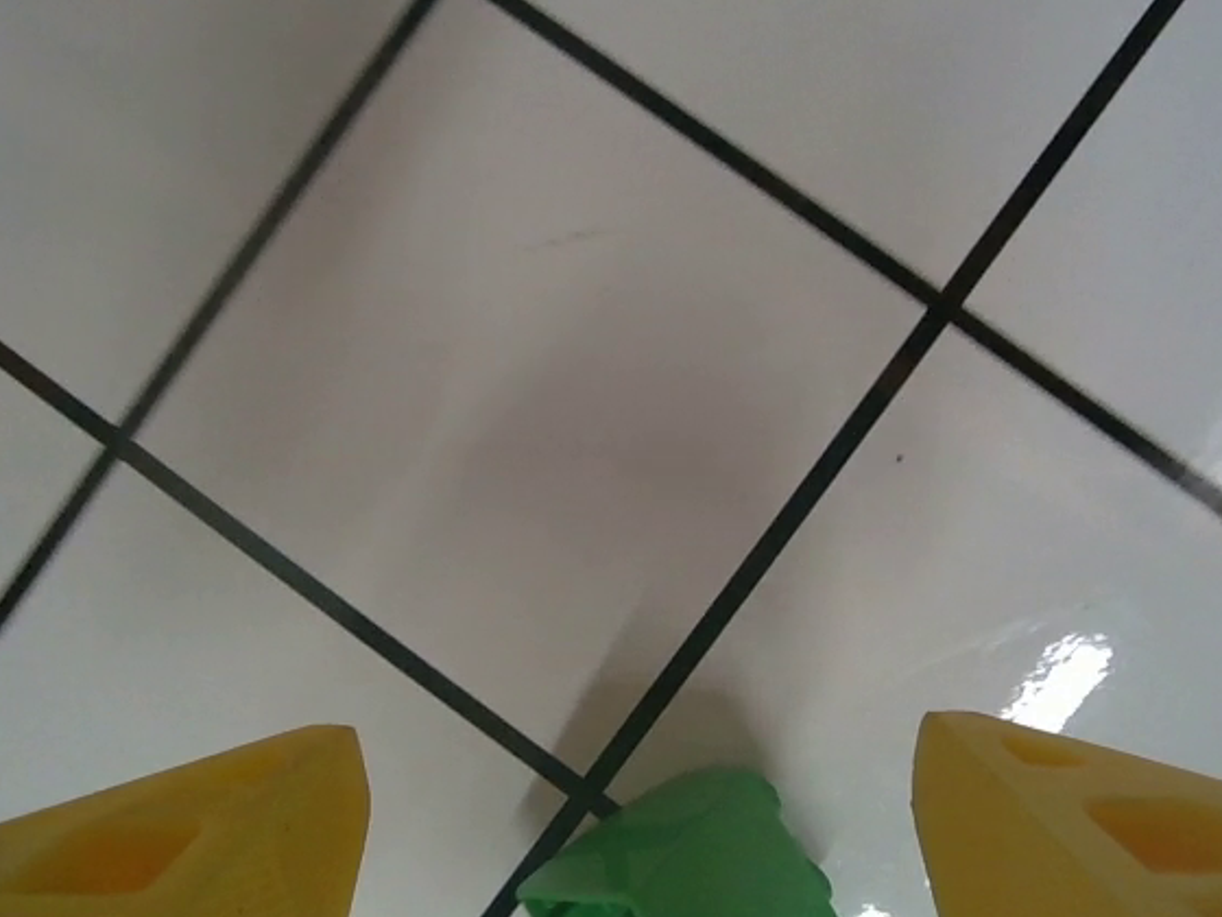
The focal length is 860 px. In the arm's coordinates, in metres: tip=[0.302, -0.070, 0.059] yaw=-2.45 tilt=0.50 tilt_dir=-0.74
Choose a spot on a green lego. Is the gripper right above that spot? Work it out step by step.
Green lego: at (684, 883)
Going straight down, the gripper lands at: (656, 668)
Error right in the picture ≈ 0.005 m
Error up in the picture ≈ -0.024 m
Picture right, in the arm's axes = (cos(yaw), sin(yaw)) = (cos(-2.45), sin(-2.45)) = (-0.770, -0.638)
Picture up, in the arm's axes = (-sin(yaw), cos(yaw)) = (0.638, -0.770)
Move = error right * picture right + error up * picture up = 0.005 * (-0.770, -0.638) + (-0.024) * (0.638, -0.770) = (-0.019, 0.015) m
New position = tip + move = (0.302, -0.070) + (-0.019, 0.015) = (0.283, -0.055) m
Length of the move = sqrt((-0.019)^2 + 0.015^2) = 0.024 m
Lined up (within 0.02 m)? 0.024 >= 0.02, so no
